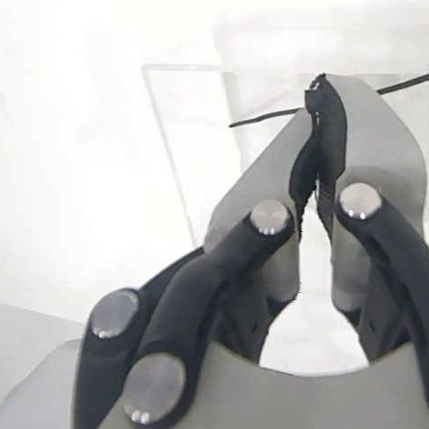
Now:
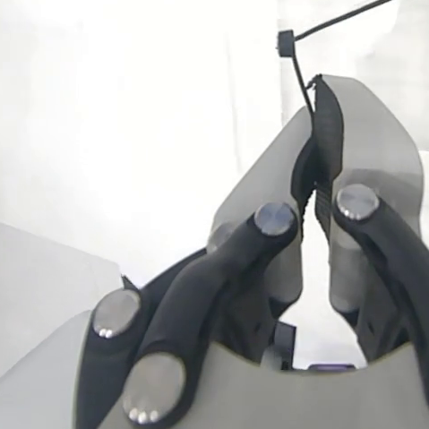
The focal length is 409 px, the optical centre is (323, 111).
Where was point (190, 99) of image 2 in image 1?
[139, 170]
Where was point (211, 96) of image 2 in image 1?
[161, 166]
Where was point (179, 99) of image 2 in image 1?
[127, 170]
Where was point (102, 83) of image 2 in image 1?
[38, 156]
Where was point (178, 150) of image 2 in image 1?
[134, 217]
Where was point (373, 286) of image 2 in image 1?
on the gripper
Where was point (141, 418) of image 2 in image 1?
on the gripper
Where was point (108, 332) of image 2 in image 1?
on the gripper
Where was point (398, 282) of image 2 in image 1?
on the gripper
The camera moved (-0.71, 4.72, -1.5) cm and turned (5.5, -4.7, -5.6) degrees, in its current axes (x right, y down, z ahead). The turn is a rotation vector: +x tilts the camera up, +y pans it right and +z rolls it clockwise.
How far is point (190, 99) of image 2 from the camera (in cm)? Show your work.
In image 1: (139, 170)
Lens distortion: too large to triangulate
Estimated depth ≈ 22.1 cm
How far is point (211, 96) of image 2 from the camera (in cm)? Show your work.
In image 1: (161, 166)
Lens distortion: small
With the camera's turn undone = (161, 166) rotated by (-5.5, 4.7, 5.6) degrees = (190, 190)
Parallax in y = 190 − 96 = 94 px
Pixels from centre = 190 − 111 = 79 px
Depth = (focal length × move down − pixels from centre × move ahead) / parallax = (409 × 4.72 − 79 × (-1.5)) / 94 = (1930.48 − (-118.5)) / 94 = 2048.98 / 94 = 21.8 cm
